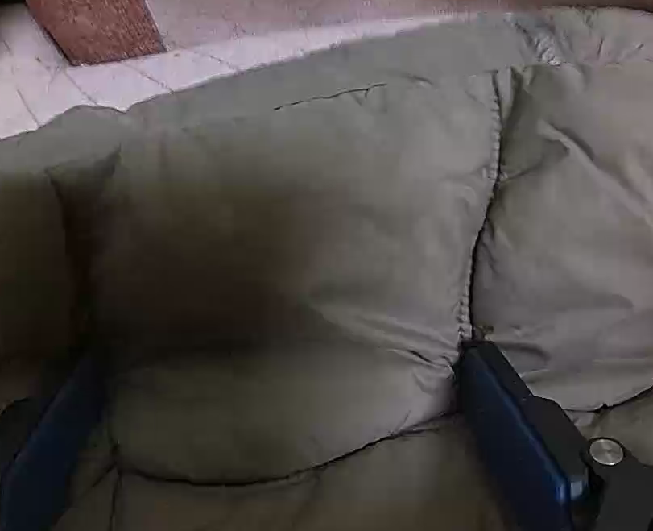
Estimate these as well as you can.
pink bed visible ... false
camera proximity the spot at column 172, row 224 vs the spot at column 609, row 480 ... the spot at column 609, row 480
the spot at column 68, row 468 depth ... 3.1in
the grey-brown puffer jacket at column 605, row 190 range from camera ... 3.7in
